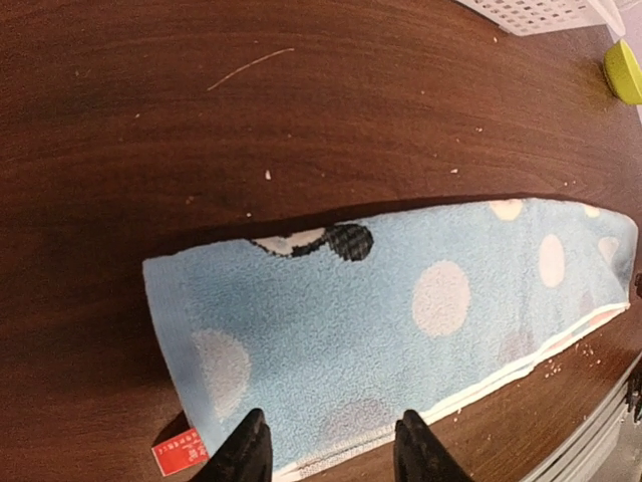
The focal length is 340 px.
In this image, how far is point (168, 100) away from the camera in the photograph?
140mm

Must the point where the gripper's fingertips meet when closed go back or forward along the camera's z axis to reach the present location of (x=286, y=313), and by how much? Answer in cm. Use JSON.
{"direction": "forward", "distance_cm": 4.9}

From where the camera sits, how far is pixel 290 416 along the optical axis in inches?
5.82

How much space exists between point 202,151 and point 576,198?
1.098ft

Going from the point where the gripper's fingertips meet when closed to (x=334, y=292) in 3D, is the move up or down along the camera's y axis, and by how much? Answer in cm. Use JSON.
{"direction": "up", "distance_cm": 3.4}

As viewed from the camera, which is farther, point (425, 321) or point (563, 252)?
point (563, 252)

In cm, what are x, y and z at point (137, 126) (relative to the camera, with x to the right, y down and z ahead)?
(-9.0, -5.8, 13.4)

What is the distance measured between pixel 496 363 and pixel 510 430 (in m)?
0.080

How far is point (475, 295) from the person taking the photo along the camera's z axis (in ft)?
0.662

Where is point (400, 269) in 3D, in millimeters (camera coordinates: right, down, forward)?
(37, 10, 173)

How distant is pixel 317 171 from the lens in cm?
16.8

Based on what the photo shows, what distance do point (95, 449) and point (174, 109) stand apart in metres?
0.170

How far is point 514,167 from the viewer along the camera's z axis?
0.233 meters

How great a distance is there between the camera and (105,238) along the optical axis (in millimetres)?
128

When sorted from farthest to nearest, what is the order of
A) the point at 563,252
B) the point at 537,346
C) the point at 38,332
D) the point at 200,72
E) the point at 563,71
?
the point at 563,71, the point at 563,252, the point at 537,346, the point at 200,72, the point at 38,332

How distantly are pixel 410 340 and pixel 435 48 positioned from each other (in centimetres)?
20.2

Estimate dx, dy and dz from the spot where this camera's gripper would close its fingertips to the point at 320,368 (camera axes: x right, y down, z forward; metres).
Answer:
(-0.005, 0.003, 0.062)

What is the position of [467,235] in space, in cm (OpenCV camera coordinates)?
(8.5, -0.9, 19.5)

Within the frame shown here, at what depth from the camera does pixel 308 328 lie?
0.149m

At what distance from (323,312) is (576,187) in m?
0.300

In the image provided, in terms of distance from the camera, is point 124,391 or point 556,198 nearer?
point 124,391

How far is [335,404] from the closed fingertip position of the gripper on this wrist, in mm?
72

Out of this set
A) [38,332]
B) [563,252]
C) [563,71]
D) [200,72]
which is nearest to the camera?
[38,332]

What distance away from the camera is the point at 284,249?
142 mm

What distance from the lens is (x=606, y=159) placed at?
0.325 metres

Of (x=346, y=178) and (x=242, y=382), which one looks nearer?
(x=242, y=382)

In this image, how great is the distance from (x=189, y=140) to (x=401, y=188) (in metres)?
0.117
